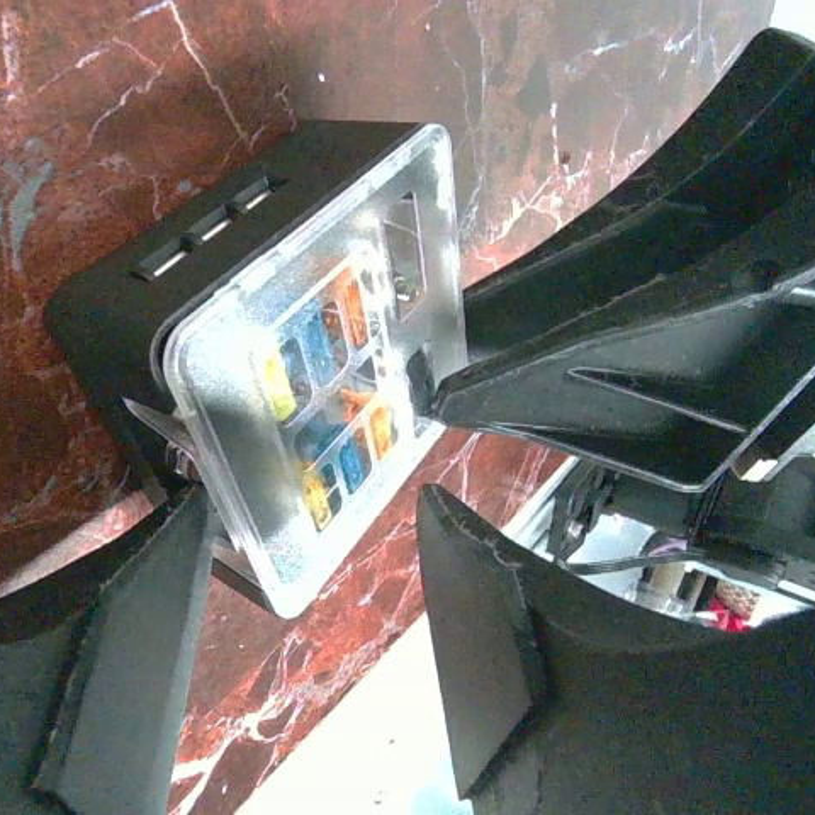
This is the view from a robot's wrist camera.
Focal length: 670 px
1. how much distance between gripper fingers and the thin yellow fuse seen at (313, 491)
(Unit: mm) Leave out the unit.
8
